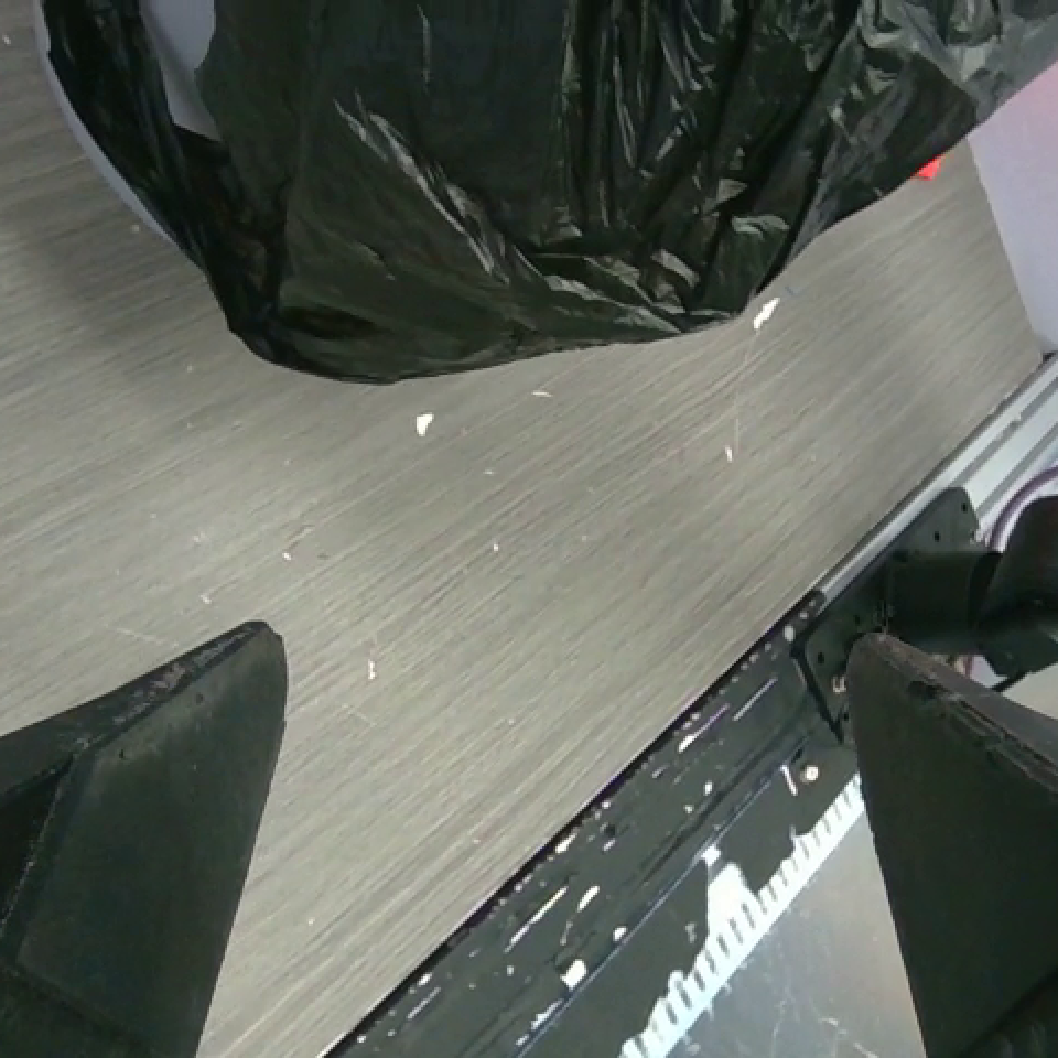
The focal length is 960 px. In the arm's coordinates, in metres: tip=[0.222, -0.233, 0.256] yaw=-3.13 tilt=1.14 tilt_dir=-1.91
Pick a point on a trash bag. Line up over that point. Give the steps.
Trash bag: pixel (512, 177)
Where the gripper would land: (170, 665)
Error right in the image ≈ -0.004 m
Error up in the image ≈ 0.083 m
Image right, in the arm's axes = (cos(yaw), sin(yaw)) = (cos(-3.13), sin(-3.13)) = (-1.000, -0.012)
Image up, in the arm's axes = (-sin(yaw), cos(yaw)) = (0.012, -1.000)
Move = error right · image right + error up · image up = -0.004 · (-1.000, -0.012) + 0.083 · (0.012, -1.000) = (0.005, -0.083) m
Target = tip + move = (0.222, -0.233) + (0.005, -0.083) = (0.227, -0.316) m
Distance to move = √(0.005² + (-0.083)²) = 0.083 m
Lined up already (within 0.02 m)? 0.083 ≥ 0.02, so no
